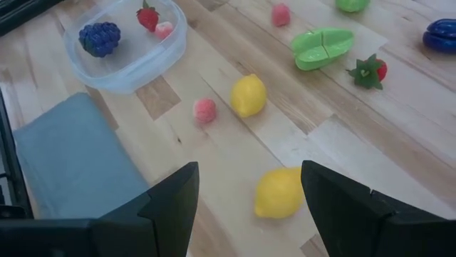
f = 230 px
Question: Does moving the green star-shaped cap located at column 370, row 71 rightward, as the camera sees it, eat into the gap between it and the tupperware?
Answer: no

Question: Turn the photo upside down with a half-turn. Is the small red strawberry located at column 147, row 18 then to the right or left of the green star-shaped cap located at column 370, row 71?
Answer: right

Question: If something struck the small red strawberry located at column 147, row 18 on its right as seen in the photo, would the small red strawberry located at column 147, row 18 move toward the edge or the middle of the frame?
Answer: the edge

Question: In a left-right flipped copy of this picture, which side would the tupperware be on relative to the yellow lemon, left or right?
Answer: right

